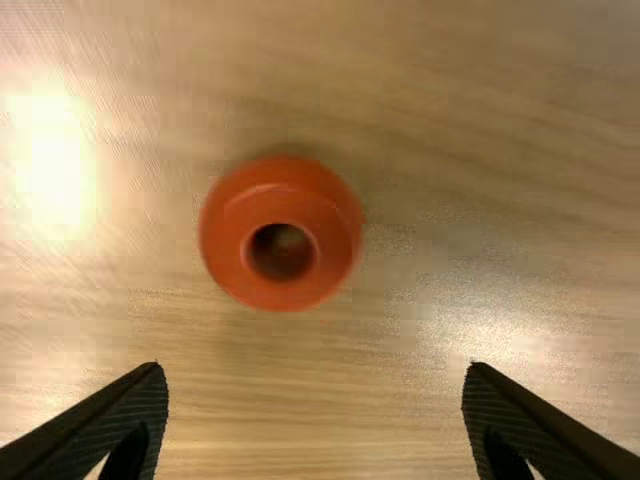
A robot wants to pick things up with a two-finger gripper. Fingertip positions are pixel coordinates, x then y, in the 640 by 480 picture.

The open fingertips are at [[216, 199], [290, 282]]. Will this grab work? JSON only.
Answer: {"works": false, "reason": "too_narrow"}

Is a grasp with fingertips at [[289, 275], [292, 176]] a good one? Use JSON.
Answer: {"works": false, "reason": "too_narrow"}

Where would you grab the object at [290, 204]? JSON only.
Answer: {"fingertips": [[163, 244], [393, 207]]}

